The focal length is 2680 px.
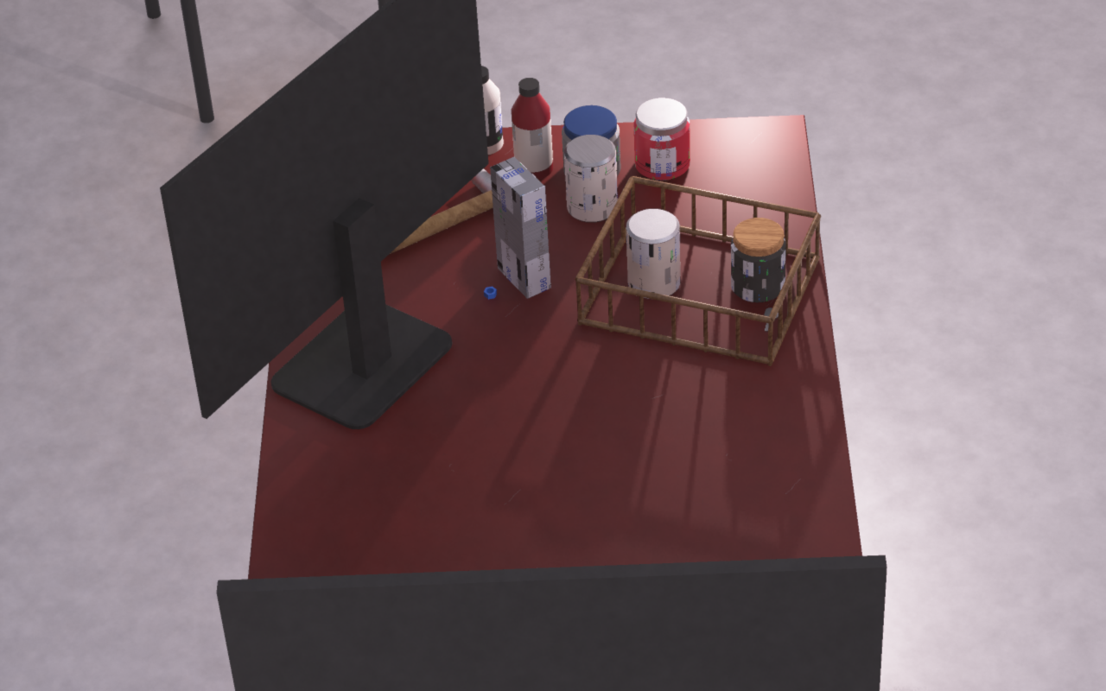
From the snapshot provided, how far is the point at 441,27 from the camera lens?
351.9cm

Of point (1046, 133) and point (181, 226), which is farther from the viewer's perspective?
point (1046, 133)

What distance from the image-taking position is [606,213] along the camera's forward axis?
3871mm

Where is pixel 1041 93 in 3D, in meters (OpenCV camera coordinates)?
(0.935, -0.482, 5.122)

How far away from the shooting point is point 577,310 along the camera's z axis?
3.70 metres

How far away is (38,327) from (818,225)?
64.32 inches

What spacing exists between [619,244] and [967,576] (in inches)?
33.48

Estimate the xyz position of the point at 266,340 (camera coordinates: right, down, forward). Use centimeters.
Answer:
(-36.9, -0.6, 344.5)

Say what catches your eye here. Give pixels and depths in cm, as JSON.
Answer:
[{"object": "jar", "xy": [758, 260], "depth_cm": 367.7}, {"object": "box", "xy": [520, 227], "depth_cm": 368.0}]

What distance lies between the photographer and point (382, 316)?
11.853 feet

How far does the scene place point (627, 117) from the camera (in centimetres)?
512.4

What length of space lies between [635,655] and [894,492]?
3.880 ft

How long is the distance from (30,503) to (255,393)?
43.1 centimetres

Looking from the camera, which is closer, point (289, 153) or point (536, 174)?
point (289, 153)

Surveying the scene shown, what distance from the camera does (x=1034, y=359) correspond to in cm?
457.7

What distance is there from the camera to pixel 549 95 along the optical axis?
204.13 inches

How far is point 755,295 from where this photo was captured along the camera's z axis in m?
3.72
